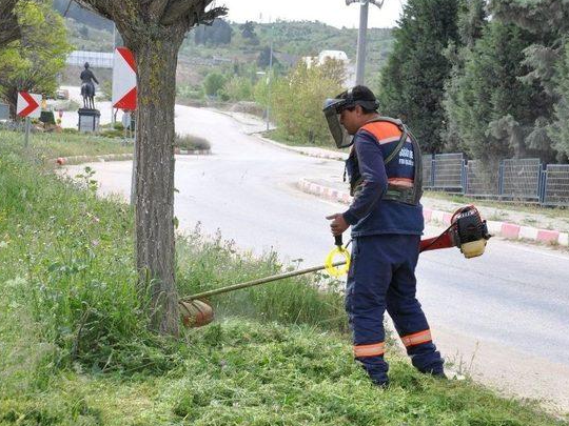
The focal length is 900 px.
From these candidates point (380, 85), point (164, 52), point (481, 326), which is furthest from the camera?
point (380, 85)

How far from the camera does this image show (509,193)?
21486mm

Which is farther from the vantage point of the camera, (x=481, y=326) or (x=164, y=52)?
(x=481, y=326)

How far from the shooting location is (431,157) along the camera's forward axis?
24753 mm

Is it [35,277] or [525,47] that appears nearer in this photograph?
[35,277]

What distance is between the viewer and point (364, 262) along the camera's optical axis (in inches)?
194

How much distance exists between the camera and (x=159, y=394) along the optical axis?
4.19 meters

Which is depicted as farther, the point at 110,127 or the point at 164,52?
the point at 110,127

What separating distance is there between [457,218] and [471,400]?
3.73ft

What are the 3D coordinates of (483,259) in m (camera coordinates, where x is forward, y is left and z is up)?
(11.59, -2.56, -0.60)

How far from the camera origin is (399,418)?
4.10m

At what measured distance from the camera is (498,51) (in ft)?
69.9

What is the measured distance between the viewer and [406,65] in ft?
81.4

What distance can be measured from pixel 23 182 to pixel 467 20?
14840mm

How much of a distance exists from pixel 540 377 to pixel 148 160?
3.11 m

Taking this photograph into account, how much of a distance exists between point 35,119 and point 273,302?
1520 inches

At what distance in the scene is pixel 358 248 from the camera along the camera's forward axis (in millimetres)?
4986

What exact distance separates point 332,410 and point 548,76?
53.8ft

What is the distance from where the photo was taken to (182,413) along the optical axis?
397 cm

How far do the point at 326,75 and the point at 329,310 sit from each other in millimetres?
53902

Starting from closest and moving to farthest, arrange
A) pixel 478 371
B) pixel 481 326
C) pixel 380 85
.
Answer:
pixel 478 371
pixel 481 326
pixel 380 85

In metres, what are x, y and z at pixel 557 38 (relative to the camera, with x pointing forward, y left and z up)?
(19.52, -5.93, 3.79)

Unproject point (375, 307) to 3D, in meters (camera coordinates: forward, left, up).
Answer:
(4.92, -0.50, -0.52)
